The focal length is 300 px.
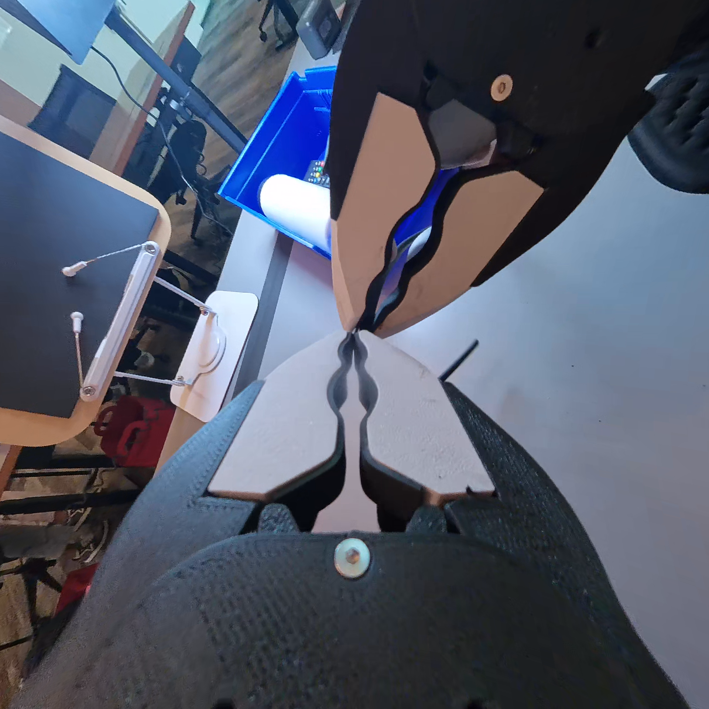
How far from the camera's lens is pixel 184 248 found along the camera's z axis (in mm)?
2522

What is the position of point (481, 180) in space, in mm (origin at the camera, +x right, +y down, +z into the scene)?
(44, -60, 103)

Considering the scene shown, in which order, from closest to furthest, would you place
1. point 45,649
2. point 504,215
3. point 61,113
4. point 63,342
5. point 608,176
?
point 504,215 < point 608,176 < point 63,342 < point 45,649 < point 61,113

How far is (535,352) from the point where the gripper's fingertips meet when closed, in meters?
0.195

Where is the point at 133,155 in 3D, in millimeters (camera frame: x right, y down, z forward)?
(-1091, -982, 1469)

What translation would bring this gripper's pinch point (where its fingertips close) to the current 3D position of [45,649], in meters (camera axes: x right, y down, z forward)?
(-1.219, 1.173, 1.028)

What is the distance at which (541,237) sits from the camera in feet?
0.368

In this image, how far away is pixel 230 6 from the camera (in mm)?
3918

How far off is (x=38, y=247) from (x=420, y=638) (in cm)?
50.4

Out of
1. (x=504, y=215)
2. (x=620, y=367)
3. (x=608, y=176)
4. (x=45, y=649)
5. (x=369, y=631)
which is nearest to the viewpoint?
(x=369, y=631)

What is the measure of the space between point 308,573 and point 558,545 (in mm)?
46

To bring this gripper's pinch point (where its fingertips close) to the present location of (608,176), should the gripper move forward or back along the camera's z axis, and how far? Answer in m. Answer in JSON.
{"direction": "forward", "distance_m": 0.123}

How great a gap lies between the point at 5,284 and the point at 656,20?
52.7cm

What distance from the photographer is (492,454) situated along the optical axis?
7.2 centimetres

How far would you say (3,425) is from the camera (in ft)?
1.080

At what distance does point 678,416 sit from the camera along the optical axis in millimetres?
202

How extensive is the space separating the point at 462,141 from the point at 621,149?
267mm

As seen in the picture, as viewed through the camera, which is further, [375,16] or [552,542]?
[375,16]

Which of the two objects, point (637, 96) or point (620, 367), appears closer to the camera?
point (637, 96)

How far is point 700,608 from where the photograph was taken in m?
0.174

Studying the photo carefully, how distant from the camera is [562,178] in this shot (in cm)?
10.1

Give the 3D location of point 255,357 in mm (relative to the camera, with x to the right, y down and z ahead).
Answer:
(-155, 5, 465)

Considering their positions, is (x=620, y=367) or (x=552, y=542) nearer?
(x=552, y=542)

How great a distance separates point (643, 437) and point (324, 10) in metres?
0.853

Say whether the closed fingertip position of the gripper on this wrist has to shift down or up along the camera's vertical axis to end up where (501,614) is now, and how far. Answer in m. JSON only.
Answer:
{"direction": "down", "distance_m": 0.047}

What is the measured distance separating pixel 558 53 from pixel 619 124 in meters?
0.030

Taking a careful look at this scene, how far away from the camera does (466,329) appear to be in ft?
0.976
